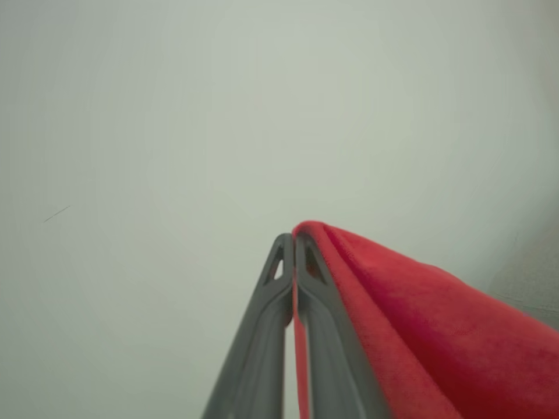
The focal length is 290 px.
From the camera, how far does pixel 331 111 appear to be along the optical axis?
69.5cm

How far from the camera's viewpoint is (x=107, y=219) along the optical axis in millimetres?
577

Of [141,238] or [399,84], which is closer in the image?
[141,238]

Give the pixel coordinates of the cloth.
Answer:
[451,325]

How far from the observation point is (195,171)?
24.37 inches

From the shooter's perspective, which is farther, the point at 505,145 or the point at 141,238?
the point at 505,145

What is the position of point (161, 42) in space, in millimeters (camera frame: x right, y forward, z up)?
(-259, 625, 367)

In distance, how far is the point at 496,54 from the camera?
82.5 cm

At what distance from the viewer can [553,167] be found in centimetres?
83.9

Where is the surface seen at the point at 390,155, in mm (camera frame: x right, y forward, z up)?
(288, 718, 139)

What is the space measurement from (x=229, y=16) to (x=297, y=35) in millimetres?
168

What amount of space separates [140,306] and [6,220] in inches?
11.54

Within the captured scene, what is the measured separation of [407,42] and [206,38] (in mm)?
542

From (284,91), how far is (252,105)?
87 millimetres

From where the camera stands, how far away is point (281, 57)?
2.230ft

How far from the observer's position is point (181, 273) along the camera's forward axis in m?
0.598

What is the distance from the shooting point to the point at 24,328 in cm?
53.6
